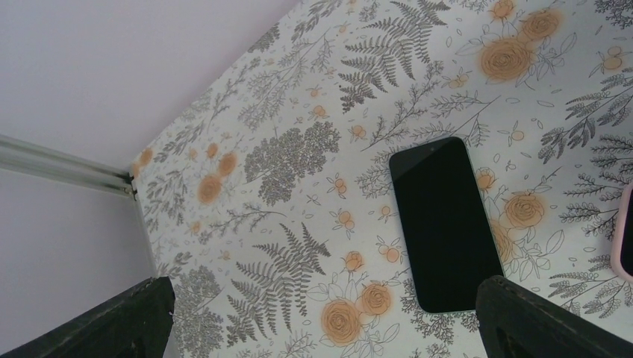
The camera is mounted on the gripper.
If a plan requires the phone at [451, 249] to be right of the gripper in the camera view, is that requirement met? yes
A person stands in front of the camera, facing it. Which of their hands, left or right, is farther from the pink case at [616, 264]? right
